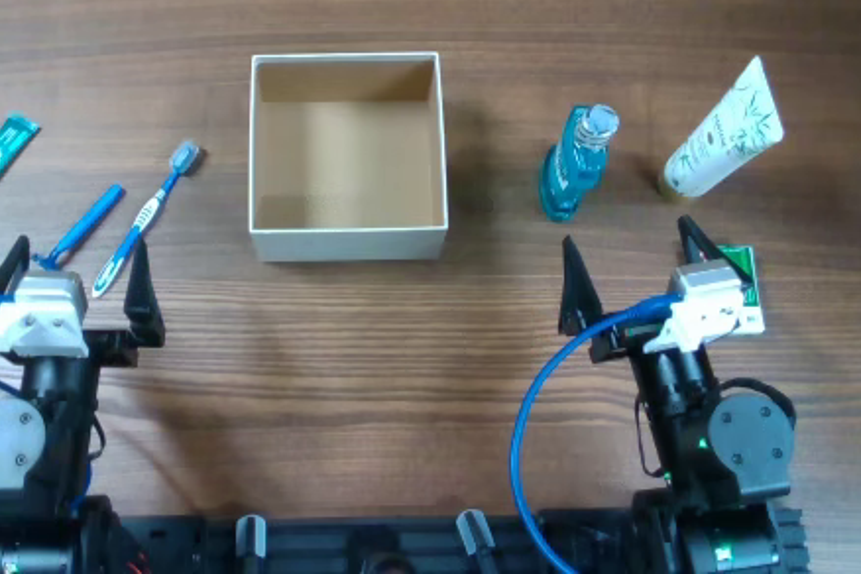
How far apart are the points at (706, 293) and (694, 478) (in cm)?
15.5
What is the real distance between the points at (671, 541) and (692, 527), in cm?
1.8
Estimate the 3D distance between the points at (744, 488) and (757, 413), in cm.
5.0
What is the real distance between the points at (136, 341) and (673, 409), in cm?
42.4
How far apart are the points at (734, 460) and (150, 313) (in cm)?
42.6
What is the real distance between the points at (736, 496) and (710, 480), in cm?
3.8
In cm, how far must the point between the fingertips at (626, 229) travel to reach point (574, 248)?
5.3
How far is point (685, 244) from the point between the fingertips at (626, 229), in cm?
5.3
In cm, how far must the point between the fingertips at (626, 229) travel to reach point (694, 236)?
5.4
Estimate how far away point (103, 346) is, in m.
0.685
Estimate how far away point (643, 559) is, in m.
0.710
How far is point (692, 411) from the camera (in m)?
0.633
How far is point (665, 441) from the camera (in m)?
0.671
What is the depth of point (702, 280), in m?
0.743
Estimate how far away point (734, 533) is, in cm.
63.5
